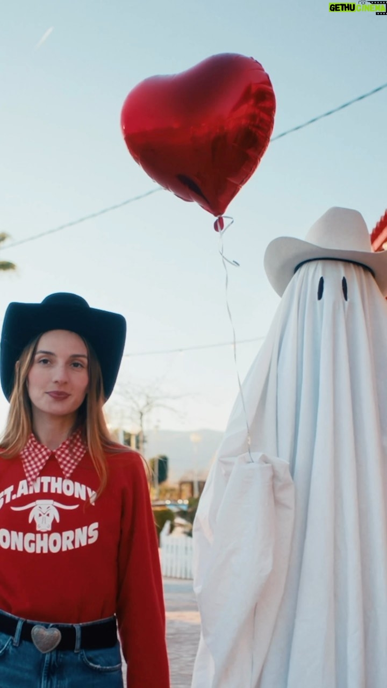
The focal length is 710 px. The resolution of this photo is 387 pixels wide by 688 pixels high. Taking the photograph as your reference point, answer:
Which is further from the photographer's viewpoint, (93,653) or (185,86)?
(185,86)

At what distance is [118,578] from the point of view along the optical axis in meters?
2.19

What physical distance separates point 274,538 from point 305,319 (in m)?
0.80

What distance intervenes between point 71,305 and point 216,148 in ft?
2.35

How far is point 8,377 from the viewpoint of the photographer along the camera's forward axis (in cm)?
241

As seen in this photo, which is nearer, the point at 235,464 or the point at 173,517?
the point at 235,464

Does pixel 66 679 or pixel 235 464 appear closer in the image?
pixel 66 679

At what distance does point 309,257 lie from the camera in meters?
2.68

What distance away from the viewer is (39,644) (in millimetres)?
1929

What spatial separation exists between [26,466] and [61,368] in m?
0.32

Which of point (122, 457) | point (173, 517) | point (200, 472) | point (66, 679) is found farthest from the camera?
point (200, 472)

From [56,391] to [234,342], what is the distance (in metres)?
0.60

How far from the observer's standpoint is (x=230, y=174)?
243 centimetres

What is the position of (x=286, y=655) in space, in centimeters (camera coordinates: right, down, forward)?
(29, 96, 218)

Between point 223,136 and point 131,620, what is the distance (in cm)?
157

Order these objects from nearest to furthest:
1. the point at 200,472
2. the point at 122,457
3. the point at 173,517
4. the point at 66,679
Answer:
the point at 66,679 → the point at 122,457 → the point at 173,517 → the point at 200,472

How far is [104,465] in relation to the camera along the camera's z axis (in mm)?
2215

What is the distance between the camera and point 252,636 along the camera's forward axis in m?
2.18

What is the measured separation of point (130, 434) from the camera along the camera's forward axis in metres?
28.1

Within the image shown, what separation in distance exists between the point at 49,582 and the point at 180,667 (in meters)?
4.25

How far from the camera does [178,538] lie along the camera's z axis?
1448cm

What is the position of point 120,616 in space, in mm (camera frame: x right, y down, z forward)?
(-227, 843, 2188)

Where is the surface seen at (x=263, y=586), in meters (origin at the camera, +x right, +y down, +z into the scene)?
(0.21, 0.73, 2.14)
